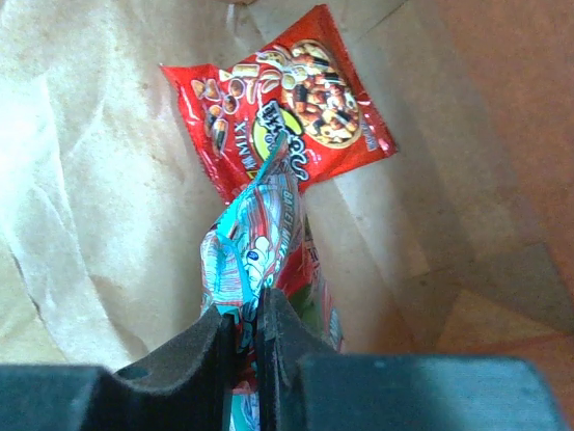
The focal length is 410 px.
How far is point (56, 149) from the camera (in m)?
0.255
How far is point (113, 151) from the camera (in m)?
0.261
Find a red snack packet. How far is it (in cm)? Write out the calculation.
Location: (282, 106)
Edge pixels: (193, 144), (359, 79)
Apparent size = √((359 − 193)² + (144 − 79)²) = 178 px
Real size ≈ 11.8 cm
Depth = focal length × real size ÷ apparent size = 410 × 11.8 ÷ 178 = 27.2 cm
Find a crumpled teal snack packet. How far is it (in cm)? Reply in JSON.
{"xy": [256, 241], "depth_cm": 13.9}
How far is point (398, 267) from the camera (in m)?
0.303
